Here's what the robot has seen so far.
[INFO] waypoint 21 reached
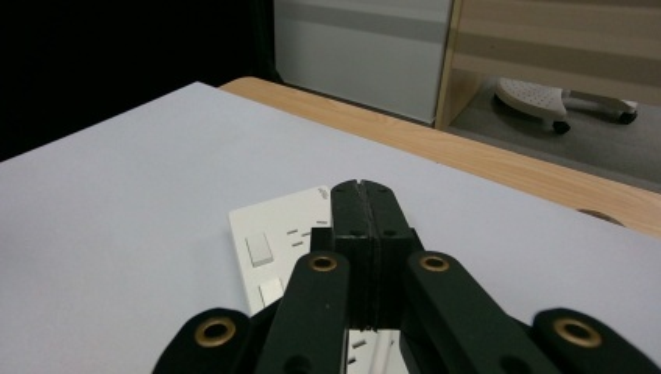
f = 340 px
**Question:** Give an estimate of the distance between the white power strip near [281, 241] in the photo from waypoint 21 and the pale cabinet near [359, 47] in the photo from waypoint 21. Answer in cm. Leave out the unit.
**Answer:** 136.6

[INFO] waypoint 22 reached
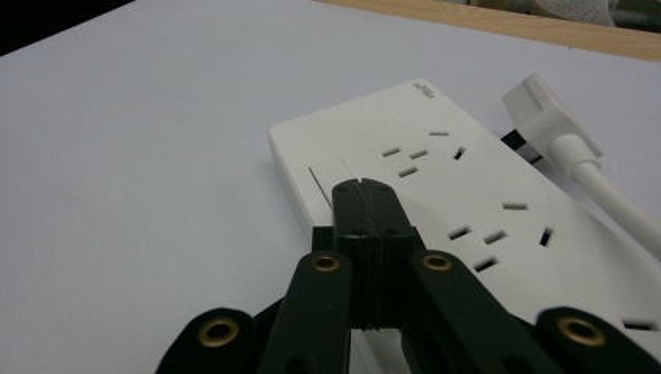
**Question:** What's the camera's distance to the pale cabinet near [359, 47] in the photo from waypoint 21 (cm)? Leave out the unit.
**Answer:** 144.1

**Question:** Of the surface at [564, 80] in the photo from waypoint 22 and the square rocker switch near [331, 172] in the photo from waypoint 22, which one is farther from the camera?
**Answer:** surface at [564, 80] in the photo from waypoint 22

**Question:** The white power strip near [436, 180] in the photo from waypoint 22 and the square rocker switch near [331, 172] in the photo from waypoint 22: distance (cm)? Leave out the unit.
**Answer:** 4.0

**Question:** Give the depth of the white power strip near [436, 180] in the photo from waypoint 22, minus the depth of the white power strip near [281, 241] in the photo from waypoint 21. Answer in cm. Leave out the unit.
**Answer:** -11.5

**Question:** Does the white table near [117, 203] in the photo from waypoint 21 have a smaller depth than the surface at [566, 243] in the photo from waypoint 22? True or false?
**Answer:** false

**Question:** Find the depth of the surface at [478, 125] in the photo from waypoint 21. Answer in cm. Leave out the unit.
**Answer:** 154.8

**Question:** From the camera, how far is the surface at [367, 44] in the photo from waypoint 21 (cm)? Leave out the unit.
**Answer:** 141.3

